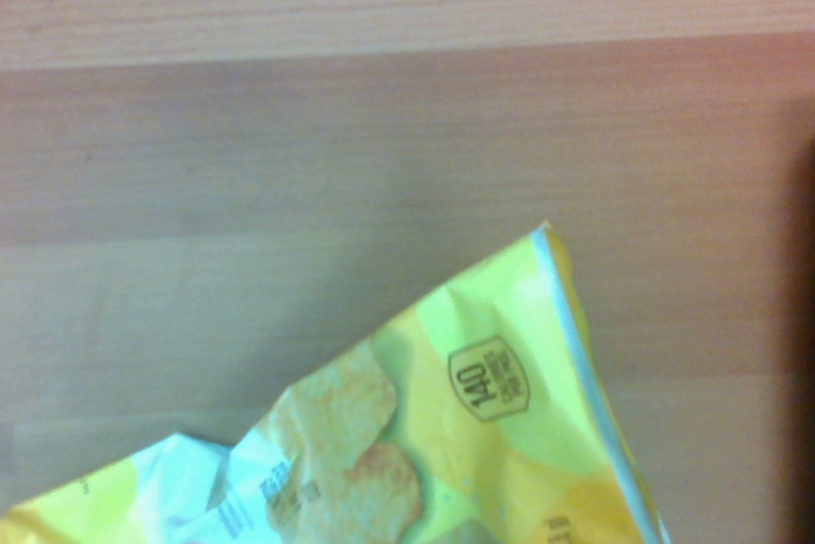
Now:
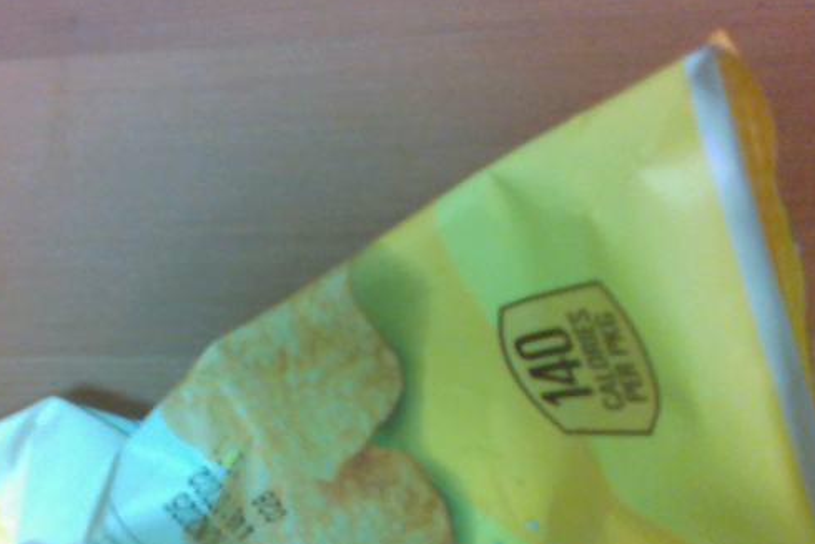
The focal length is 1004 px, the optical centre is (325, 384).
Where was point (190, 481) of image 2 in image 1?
[273, 470]
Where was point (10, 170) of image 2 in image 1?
[152, 300]
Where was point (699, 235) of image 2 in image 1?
[543, 311]
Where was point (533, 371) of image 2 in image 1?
[466, 389]
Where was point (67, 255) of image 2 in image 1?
[183, 349]
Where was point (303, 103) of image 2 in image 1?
[324, 264]
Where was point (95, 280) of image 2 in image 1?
[199, 364]
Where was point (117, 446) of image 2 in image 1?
[219, 458]
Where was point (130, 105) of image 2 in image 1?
[225, 265]
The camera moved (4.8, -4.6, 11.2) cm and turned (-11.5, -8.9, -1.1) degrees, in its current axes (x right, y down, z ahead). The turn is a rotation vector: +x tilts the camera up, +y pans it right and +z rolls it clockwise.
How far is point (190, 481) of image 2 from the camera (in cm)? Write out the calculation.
Match in image 1: (273, 470)
Lens distortion: small
With the camera's turn undone = (273, 470) rotated by (11.5, 8.9, 1.1) degrees = (430, 268)
Shift in x = 430 - 190 = 240 px
Pixels from centre = 430 - 325 = 105 px
Depth = (focal length × move right - pixels from centre × move ahead) / shift = (1004 × 4.8 - 105 × 11.2) / 240 = (4819.2 - 1176) / 240 = 3643.2 / 240 = 15.2 cm
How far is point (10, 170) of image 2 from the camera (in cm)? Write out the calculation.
Match in image 1: (152, 300)
Lens distortion: small
With the camera's turn undone = (152, 300) rotated by (11.5, 8.9, 1.1) degrees = (310, 91)
Shift in x = 310 - 10 = 300 px
Pixels from centre = 310 - 325 = -15 px
Depth = (focal length × move right - pixels from centre × move ahead) / shift = (1004 × 4.8 - (-15) × 11.2) / 300 = (4819.2 - (-168)) / 300 = 4987.2 / 300 = 16.6 cm
